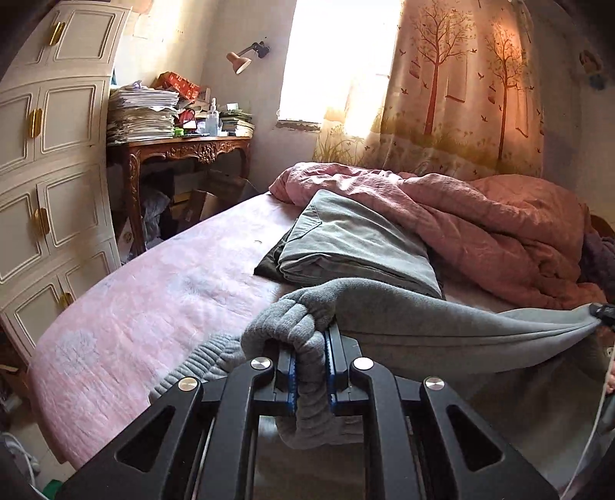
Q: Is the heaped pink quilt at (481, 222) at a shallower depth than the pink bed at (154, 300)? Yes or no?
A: No
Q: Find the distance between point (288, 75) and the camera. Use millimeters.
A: About 1132 millimeters
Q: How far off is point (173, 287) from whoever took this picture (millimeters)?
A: About 323 millimeters
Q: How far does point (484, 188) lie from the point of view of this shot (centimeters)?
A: About 78.0 centimeters
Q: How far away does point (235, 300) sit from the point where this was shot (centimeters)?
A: About 32.4 centimeters
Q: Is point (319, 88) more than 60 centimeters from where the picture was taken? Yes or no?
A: Yes
